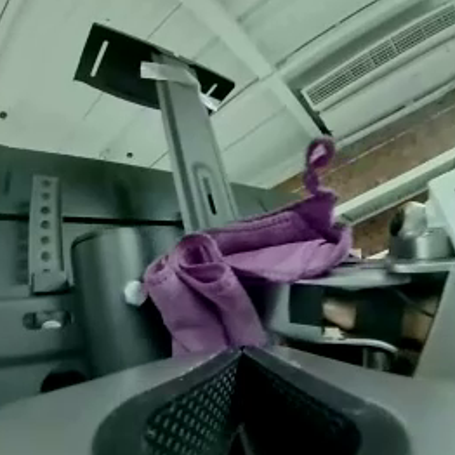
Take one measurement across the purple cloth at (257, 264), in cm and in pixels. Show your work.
Actual size ≈ 9.7 cm
Edges: (170, 330), (332, 210)
Apparent size = √((332 − 170)² + (330 − 210)²) = 202 px
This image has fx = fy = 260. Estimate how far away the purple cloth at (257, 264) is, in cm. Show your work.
Distance from the camera = focal length × actual size ÷ apparent size = 260 × 9.7 ÷ 202 = 12.5 cm
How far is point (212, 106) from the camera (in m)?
0.36
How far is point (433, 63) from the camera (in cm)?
147.4
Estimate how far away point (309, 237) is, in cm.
12.4
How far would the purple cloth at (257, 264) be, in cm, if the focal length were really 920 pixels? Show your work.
Distance from the camera = focal length × actual size ÷ apparent size = 920 × 9.7 ÷ 202 = 44.2 cm
